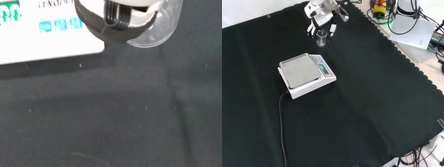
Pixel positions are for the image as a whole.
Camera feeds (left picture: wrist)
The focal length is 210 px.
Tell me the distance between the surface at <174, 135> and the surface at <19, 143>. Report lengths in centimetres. 15.3
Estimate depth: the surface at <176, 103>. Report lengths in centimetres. 22.9
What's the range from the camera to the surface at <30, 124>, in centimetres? 21.6
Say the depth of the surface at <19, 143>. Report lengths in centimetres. 20.9
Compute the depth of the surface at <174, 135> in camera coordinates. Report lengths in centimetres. 21.7
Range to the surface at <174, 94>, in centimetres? 23.4
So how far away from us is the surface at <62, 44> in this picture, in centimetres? 22.9
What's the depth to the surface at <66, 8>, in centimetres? 22.9
